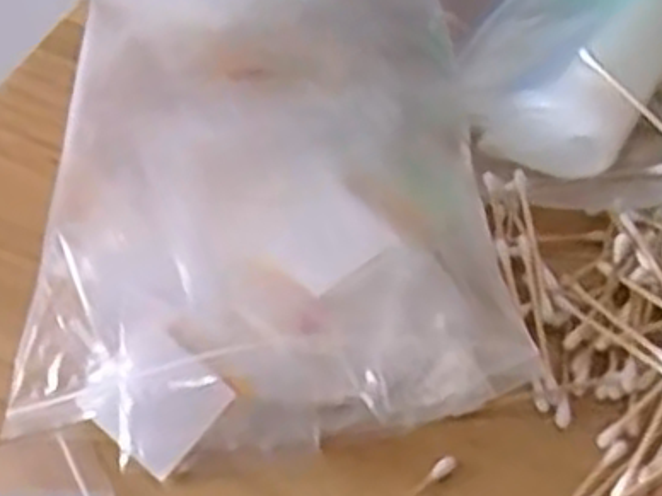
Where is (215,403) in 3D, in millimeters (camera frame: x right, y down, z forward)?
(-39, 52, 370)

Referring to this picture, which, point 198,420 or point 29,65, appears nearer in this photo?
point 198,420

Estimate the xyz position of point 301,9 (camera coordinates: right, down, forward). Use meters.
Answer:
(-0.013, -0.102, 0.464)

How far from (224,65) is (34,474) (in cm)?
17.9

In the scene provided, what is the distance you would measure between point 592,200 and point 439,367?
5.27 inches

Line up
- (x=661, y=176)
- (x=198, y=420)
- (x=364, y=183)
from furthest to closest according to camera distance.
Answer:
(x=661, y=176) > (x=364, y=183) > (x=198, y=420)

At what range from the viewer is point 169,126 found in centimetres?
42.2

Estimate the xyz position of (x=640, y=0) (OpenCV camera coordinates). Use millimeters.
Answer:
(149, -119, 536)

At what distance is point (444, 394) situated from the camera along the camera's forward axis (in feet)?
1.233

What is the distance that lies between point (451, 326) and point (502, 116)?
0.137 metres

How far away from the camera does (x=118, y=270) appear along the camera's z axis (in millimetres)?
393

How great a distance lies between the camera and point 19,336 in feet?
1.295

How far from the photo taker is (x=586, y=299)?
1.431 feet

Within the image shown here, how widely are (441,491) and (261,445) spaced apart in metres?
0.063

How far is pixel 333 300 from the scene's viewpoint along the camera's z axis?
38.0cm

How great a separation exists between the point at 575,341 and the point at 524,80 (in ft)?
0.410

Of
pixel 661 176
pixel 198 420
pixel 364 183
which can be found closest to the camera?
pixel 198 420

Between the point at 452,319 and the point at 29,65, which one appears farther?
the point at 29,65

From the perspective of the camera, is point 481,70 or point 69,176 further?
point 481,70

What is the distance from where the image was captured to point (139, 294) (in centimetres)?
38.7

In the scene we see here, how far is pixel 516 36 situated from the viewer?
1.692 ft

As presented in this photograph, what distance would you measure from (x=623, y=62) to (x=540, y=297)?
0.131m

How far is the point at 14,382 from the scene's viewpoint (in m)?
0.381
